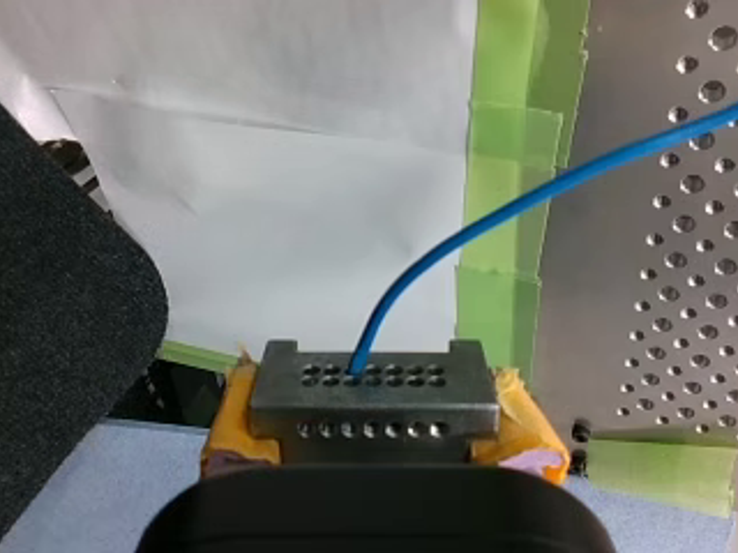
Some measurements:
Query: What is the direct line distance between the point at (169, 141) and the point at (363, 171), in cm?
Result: 12.8
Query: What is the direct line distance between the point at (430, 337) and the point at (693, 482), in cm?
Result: 17.0
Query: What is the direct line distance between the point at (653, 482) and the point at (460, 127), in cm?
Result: 24.7
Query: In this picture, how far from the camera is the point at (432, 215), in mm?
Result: 347
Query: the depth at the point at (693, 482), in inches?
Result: 15.7
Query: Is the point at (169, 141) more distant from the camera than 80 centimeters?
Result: No
